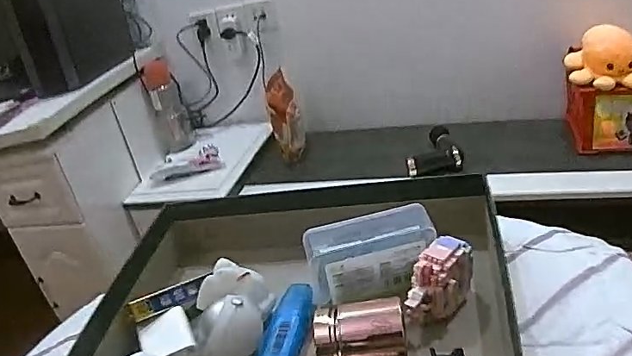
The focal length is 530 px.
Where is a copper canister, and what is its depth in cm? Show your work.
Position in the image: (354, 335)
Opposite edges: (315, 346), (404, 334)
Apparent size = √((404 − 315)² + (346 − 334)²) = 90 px
True size ≈ 5.4 cm
Depth = focal length × true size ÷ apparent size = 530 × 5.4 ÷ 90 = 31.8 cm
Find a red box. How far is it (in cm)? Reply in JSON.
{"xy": [607, 121], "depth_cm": 102.3}
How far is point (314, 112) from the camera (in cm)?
144.1
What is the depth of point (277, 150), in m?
1.414
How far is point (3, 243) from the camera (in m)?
2.192
